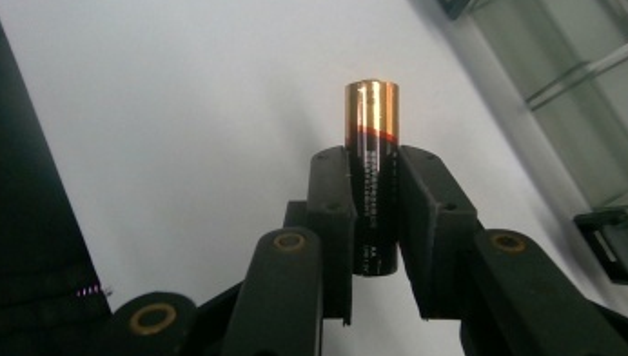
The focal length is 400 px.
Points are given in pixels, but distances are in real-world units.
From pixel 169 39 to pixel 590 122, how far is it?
165 millimetres

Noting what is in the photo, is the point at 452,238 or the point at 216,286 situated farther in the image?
the point at 216,286

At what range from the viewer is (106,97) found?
170 mm

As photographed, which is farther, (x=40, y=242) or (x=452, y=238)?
(x=40, y=242)

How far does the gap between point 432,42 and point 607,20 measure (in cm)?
7.4

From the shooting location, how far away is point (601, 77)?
15.4 cm

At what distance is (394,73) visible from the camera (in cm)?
16.2

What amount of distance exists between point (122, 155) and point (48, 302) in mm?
64

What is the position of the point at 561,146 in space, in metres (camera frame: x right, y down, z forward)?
(0.095, -0.012, 0.146)

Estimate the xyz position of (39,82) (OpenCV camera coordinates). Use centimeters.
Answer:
(-11.8, -4.1, 17.3)

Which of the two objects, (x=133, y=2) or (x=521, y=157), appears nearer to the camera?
(x=521, y=157)

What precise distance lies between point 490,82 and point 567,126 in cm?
3.6

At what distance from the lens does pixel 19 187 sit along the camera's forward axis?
169 mm

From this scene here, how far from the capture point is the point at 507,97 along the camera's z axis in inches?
6.19

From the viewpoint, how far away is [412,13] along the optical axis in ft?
0.541

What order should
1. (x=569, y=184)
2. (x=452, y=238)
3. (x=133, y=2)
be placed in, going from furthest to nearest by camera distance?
(x=133, y=2) → (x=569, y=184) → (x=452, y=238)

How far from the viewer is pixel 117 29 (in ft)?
0.570

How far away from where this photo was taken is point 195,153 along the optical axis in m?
0.164

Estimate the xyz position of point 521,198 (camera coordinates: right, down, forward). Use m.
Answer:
(0.083, 0.008, 0.153)

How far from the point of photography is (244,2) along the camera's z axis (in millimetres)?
171

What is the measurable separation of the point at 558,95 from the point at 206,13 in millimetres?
144

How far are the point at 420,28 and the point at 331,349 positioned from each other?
0.443 ft

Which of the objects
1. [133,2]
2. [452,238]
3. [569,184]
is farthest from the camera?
[133,2]
